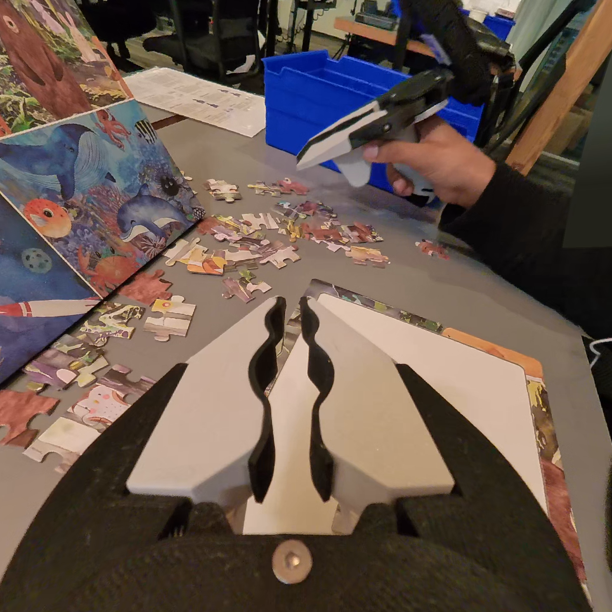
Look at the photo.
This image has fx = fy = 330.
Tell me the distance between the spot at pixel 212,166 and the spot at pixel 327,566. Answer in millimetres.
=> 478
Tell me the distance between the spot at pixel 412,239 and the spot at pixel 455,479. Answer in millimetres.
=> 379
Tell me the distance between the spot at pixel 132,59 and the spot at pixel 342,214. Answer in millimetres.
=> 3278
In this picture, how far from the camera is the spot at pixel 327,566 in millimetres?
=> 46
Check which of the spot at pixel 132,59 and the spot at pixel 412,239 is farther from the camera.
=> spot at pixel 132,59
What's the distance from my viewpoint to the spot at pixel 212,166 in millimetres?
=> 452
